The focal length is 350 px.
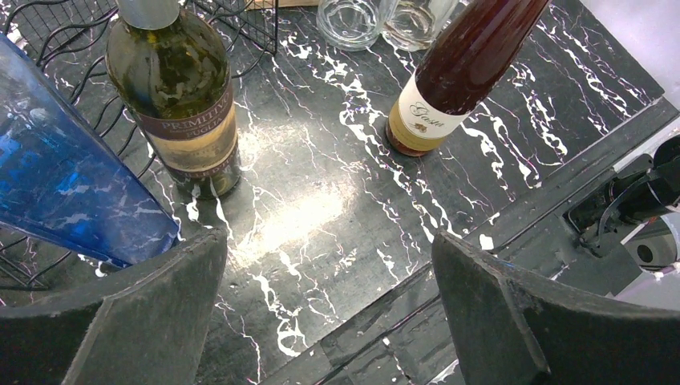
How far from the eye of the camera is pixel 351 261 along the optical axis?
388 mm

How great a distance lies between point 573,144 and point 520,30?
31.9 centimetres

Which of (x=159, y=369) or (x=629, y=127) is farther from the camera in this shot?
(x=629, y=127)

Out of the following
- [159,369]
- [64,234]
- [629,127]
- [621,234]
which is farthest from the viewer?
[629,127]

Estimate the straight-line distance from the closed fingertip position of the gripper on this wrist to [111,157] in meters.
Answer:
0.14

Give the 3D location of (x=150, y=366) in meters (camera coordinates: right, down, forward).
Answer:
(-0.047, 0.044, 0.088)

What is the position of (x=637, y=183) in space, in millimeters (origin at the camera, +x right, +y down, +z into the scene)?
(375, -16, 422)

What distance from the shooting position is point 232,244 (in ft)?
1.21

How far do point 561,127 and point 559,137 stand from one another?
2.0 centimetres

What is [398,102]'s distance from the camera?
0.40 m

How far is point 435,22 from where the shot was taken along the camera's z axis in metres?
0.50

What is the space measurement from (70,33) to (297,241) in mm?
372

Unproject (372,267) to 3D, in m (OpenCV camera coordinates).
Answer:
(0.044, 0.080, 0.390)

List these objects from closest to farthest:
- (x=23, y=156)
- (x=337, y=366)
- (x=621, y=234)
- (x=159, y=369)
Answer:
(x=159, y=369), (x=23, y=156), (x=337, y=366), (x=621, y=234)

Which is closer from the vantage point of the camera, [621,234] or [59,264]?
[59,264]

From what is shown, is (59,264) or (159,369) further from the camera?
(59,264)

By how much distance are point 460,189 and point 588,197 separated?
0.19 m

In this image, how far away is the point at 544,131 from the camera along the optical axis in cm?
50.4

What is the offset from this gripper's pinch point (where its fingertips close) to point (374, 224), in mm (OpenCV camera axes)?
(50, 16, 258)

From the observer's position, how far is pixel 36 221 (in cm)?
16.4

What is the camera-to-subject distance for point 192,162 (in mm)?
282

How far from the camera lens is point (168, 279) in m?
0.10

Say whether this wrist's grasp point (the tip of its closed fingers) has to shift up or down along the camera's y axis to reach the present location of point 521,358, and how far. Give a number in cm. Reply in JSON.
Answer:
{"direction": "down", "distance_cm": 2.0}

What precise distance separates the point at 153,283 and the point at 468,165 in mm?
438

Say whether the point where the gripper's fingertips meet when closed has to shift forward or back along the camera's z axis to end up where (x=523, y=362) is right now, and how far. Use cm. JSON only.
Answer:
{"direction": "back", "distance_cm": 7.1}

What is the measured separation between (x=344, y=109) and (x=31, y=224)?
1.156 feet

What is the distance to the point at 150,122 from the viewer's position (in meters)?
0.23
